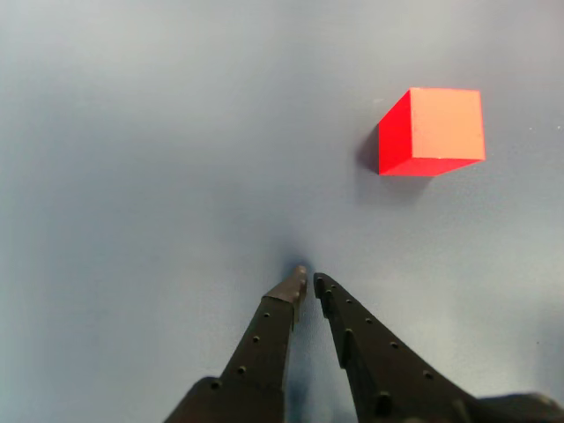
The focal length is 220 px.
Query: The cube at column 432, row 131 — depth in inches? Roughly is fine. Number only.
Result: 4
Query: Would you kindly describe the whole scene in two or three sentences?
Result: A single bright red cube sits towards the upper right on a smooth, bluish-grey surface, casting a soft shadow. The dark fingers of a gripper come in from the bottom edge, with their tips close together near the middle. The rest of the surface is mostly empty.
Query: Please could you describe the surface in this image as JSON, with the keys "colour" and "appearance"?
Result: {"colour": "bluish-grey", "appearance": "smooth and plain, with soft shadows"}
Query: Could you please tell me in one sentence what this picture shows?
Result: The picture shows a bright red cube on a smooth grey surface, with the dark jaws of a gripper reaching in from the bottom.
